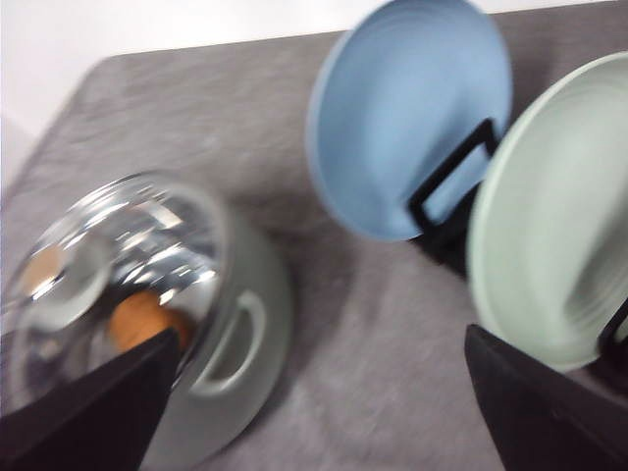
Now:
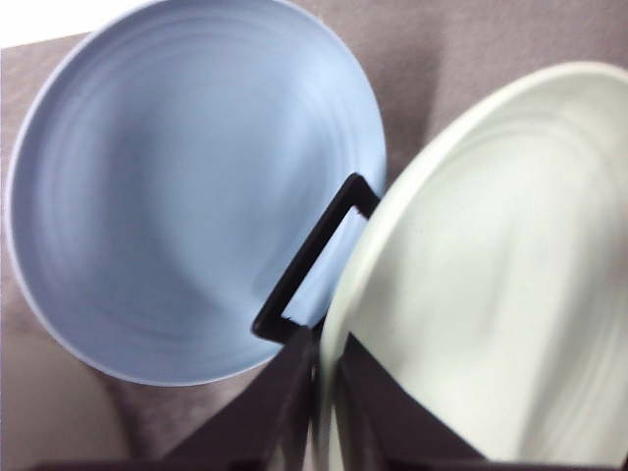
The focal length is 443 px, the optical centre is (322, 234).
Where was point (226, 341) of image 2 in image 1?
[381, 219]
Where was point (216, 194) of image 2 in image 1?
[396, 119]
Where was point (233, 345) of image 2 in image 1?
[385, 223]
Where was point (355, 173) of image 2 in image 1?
[488, 117]
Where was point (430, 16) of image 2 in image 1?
[544, 39]
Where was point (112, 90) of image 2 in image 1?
[366, 40]
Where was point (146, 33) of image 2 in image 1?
[392, 10]
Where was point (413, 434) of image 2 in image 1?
on the gripper
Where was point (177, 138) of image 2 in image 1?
[385, 77]
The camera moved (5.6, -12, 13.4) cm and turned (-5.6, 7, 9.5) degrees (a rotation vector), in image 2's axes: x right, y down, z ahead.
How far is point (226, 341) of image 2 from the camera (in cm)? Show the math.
In image 1: (381, 219)
Lens distortion: small
With the camera's turn undone = (381, 219) rotated by (5.6, -7, -9.5) degrees = (320, 171)
Parallax in y = 171 − 341 = -170 px
Pixels from centre = 171 − 234 = -63 px
Depth = (focal length × move down − pixels from centre × move ahead) ÷ parallax = (443 × (-12) − (-63) × 13.4) ÷ (-170) = (-5316 − (-844.2)) ÷ (-170) = -4471.8 ÷ (-170) = 26.3 cm
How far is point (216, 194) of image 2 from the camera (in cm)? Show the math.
In image 1: (396, 119)
Lens distortion: small
With the camera's turn undone = (396, 119) rotated by (5.6, -7, -9.5) degrees = (319, 67)
Parallax in y = 67 − 194 = -127 px
Pixels from centre = 67 − 234 = -167 px
Depth = (focal length × move down − pixels from centre × move ahead) ÷ parallax = (443 × (-12) − (-167) × 13.4) ÷ (-127) = (-5316 − (-2237.8)) ÷ (-127) = -3078.2 ÷ (-127) = 24.2 cm
